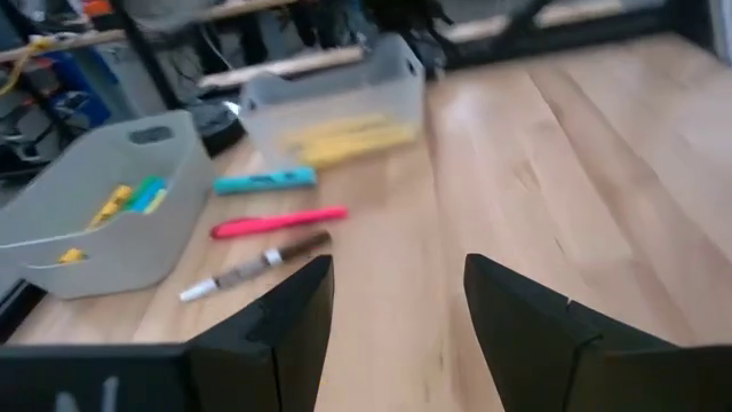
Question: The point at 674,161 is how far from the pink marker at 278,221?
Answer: about 0.359 m

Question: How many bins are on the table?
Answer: There are two bins on the table.

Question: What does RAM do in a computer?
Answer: RAM temporarily holds the data and programs the computer is currently using.

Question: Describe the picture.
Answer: A dark two-fingered gripper faces a wooden tabletop with a few pens or markers and two plastic bins, with a blurry, cluttered background behind.

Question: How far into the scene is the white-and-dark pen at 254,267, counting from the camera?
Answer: about 0.327 m

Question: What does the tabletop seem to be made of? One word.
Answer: Wood

